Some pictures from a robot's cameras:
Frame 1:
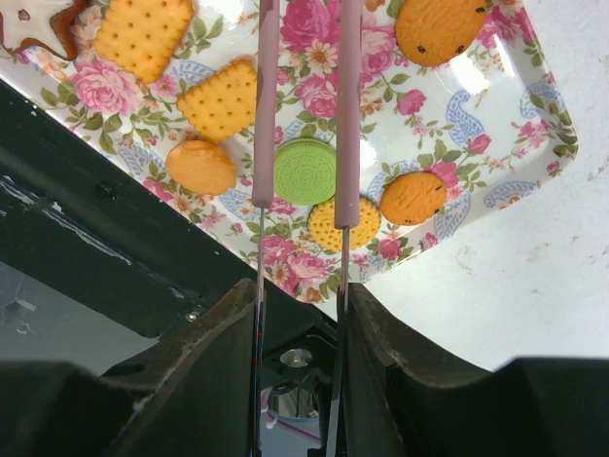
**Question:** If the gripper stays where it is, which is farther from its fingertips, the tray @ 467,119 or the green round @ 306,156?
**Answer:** the tray

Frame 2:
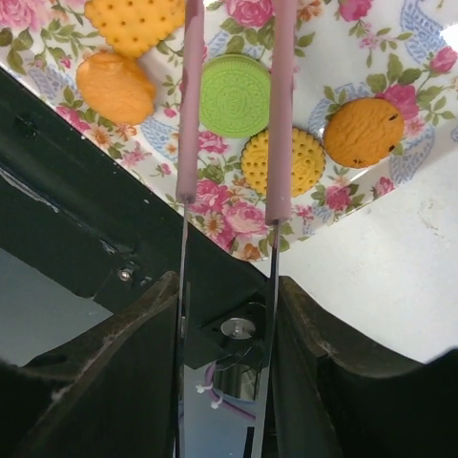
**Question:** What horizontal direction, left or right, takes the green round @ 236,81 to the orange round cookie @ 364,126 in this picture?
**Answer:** right

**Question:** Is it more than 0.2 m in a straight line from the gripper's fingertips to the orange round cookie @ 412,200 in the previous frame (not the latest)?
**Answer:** no

